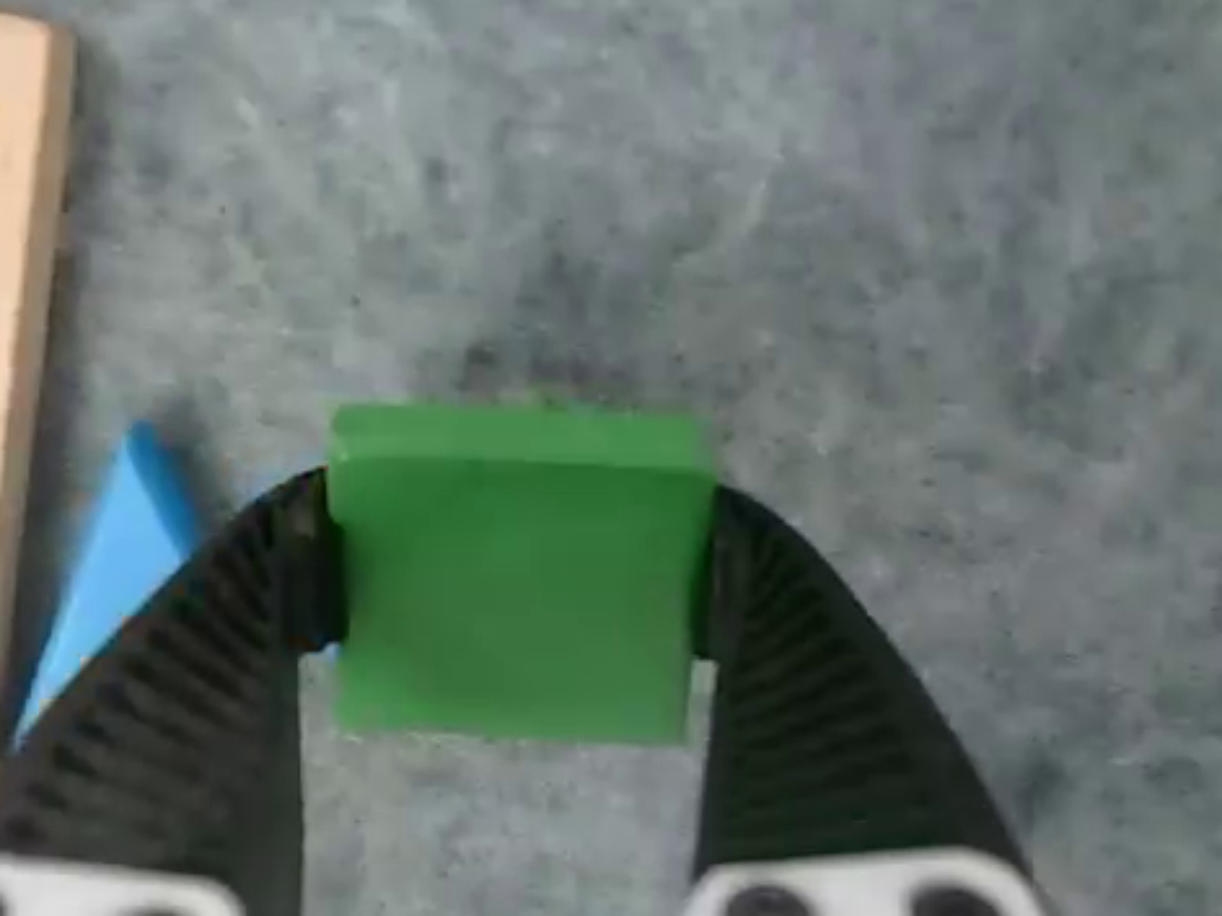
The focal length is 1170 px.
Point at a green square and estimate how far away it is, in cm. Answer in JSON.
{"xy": [521, 539], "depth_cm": 11.5}
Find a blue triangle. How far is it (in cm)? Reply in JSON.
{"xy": [141, 526], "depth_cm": 14.1}
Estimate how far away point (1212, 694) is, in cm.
15.1
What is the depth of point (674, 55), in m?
0.144
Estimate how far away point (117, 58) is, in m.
0.144
